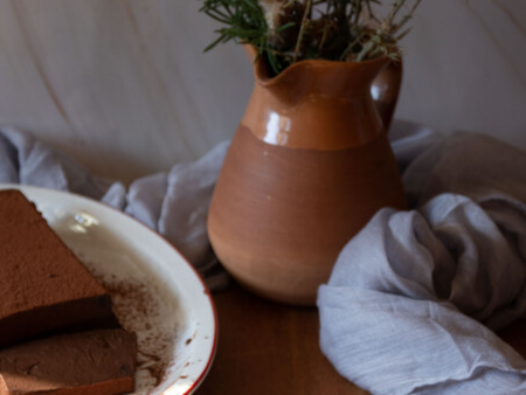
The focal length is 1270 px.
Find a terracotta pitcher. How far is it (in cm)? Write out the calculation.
Location: (302, 177)
Edges: (257, 291), (346, 62)
Size in pixels = √((346 − 257)² + (291 − 62)²) = 246 px
Physical size ≈ 18.4 cm
Depth = focal length × physical size / size in pixels = 1270 × 18.4 / 246 = 95.0 cm
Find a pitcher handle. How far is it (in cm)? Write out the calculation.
Location: (387, 90)
Edges: (385, 129), (392, 60)
Size in pixels = √((392 − 385)² + (129 − 60)²) = 69 px
Physical size ≈ 5.4 cm
Depth = focal length × physical size / size in pixels = 1270 × 5.4 / 69 = 99.4 cm
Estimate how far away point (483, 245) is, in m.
0.973
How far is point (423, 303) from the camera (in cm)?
90.5
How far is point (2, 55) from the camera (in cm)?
109.9
